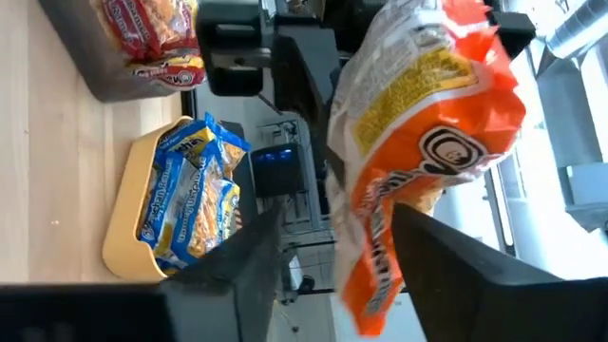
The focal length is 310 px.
In this photo, of pixel (156, 105) and pixel (28, 175), the more distant one is pixel (156, 105).
Pixel (423, 148) is at a depth of 91 mm.
The distance between the lens and pixel (304, 252) is 3695 mm.
The range from the camera to pixel (570, 56) is 2408 mm.
The depth offset of pixel (426, 81) relative to pixel (496, 275) is 27 mm.
A string stretched from pixel (426, 81) to pixel (496, 275) would measure 54 mm.
